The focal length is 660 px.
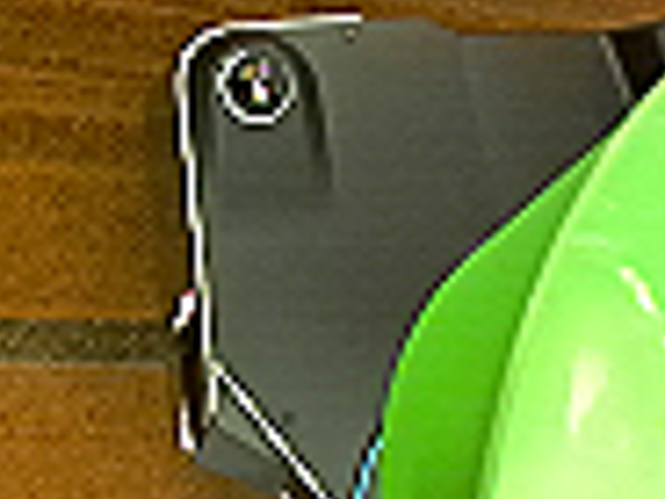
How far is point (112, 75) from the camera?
0.724m

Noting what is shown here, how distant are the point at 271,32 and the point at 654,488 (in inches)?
16.10

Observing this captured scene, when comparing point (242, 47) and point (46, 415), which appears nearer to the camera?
point (242, 47)

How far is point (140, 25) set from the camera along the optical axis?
29.13 inches

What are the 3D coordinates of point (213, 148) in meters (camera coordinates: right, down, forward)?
(-0.086, -0.073, 0.468)

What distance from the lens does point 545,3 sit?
0.902 meters

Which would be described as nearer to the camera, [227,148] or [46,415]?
[227,148]

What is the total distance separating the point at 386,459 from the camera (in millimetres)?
148

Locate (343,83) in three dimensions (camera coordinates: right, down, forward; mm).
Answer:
(8, -127, 503)

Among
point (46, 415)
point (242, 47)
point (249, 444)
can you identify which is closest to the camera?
point (249, 444)

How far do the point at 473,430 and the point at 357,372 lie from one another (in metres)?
0.334

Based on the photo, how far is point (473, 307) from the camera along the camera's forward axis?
0.137m

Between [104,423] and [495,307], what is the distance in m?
0.639

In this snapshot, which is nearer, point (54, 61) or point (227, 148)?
point (227, 148)

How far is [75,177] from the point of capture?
2.301 feet

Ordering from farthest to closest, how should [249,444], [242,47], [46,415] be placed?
[46,415] > [242,47] > [249,444]

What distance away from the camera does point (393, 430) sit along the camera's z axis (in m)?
0.148

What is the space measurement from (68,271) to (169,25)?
303mm

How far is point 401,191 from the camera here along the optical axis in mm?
497

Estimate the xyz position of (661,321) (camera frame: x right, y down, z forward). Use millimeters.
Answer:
(95, 21, 194)

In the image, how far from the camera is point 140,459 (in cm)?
68.4

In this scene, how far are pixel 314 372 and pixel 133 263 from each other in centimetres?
34.6

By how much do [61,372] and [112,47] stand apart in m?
0.362
